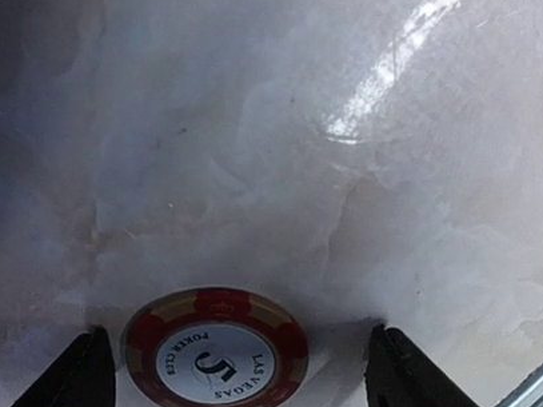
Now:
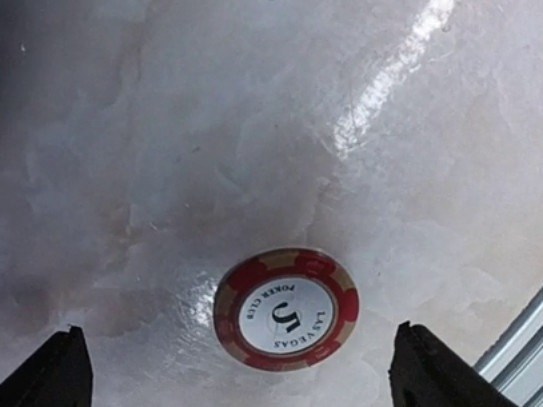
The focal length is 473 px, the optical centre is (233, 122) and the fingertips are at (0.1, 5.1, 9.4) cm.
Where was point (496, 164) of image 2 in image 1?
out of view
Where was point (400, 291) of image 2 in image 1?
[442, 312]
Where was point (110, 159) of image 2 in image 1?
[68, 143]
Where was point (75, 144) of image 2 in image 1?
[23, 123]
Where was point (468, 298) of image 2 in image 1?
[520, 316]
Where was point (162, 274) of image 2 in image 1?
[140, 289]
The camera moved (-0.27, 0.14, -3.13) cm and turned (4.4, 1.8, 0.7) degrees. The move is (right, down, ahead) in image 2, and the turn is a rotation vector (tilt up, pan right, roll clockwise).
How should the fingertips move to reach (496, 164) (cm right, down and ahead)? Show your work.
Same point in image 1: out of view, so can't triangulate
Depth by eye ~ 11.8 cm
Right of the camera ~ 7.4 cm
Down from the camera ~ 1.2 cm
From the fingertips = (right, down, depth) - fingertips = (7.4, 1.2, 11.8) - (0.1, 5.1, 9.4) = (7.3, -3.9, 2.4) cm
Between the fingers? no
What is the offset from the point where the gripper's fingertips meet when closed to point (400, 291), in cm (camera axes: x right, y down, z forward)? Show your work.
Same point in image 1: (442, 312)
Lens distortion: too large to triangulate
Depth by eye ~ 12.4 cm
Right of the camera ~ 4.8 cm
Down from the camera ~ 4.9 cm
From the fingertips = (right, down, depth) - fingertips = (4.8, 4.9, 12.4) - (0.1, 5.1, 9.4) = (4.7, -0.2, 3.0) cm
Between the fingers? no
